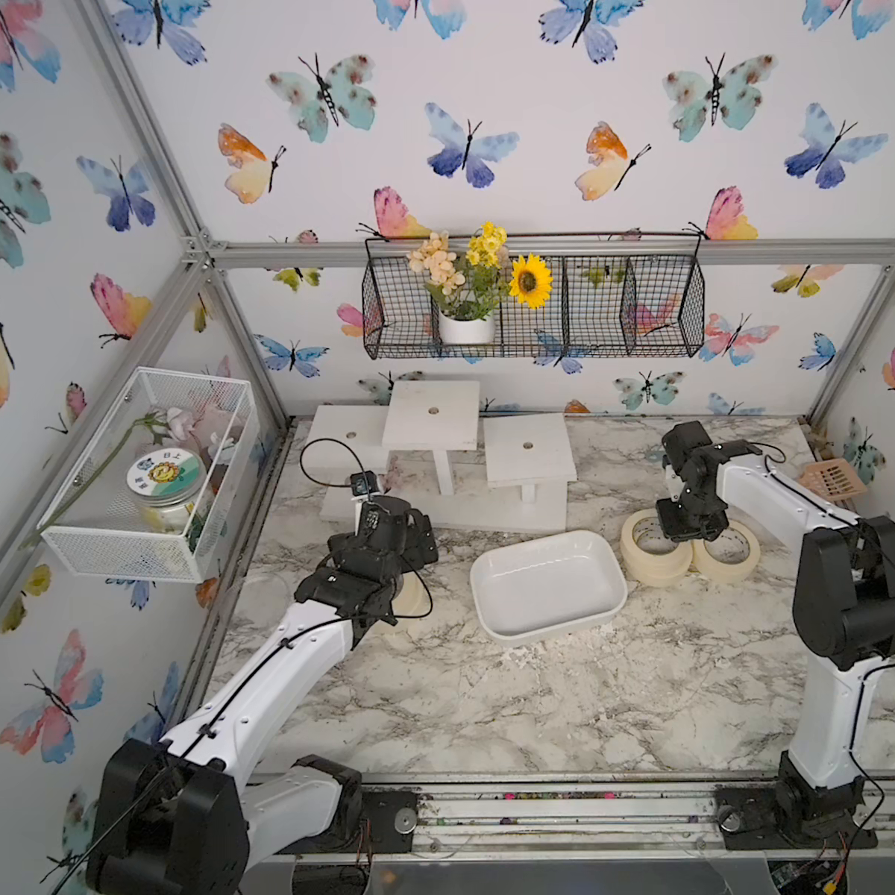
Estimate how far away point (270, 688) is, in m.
0.479
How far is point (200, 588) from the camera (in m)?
0.981
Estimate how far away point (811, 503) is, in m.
0.597
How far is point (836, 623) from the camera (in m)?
0.529
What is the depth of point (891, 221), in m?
0.930
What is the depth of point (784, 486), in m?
0.633
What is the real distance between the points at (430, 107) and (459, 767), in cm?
94.9
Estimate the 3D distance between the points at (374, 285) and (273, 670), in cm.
69.5
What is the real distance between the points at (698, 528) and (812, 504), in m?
0.267
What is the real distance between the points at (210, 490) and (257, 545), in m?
0.372
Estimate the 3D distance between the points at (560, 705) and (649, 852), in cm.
21.5
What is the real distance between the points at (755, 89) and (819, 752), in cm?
86.7
